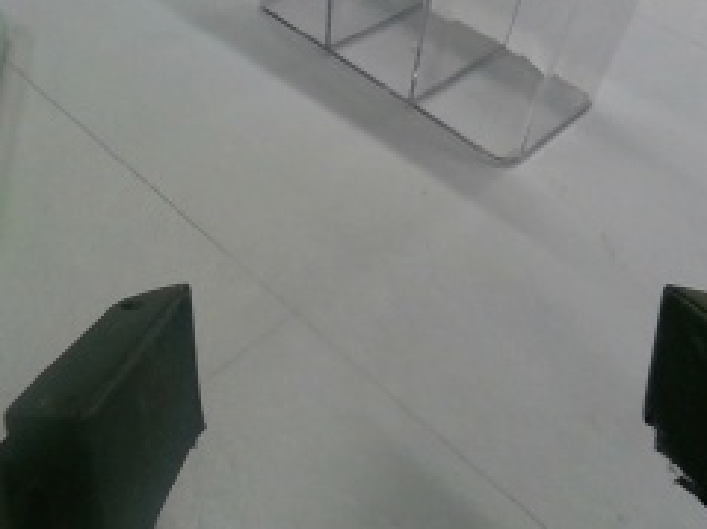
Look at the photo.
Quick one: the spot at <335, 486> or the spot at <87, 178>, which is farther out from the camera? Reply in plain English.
In this photo, of the spot at <87, 178> and the spot at <335, 486>, the more distant one is the spot at <87, 178>.

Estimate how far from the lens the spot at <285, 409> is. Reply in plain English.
The range from the camera to the spot at <285, 409> is 6.0 inches.

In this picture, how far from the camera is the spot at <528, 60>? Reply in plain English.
The estimated depth of the spot at <528, 60> from the camera is 7.3 inches.

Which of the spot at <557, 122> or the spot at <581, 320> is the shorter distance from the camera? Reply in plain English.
Comparing the spot at <557, 122> with the spot at <581, 320>, the nearer to the camera is the spot at <581, 320>.

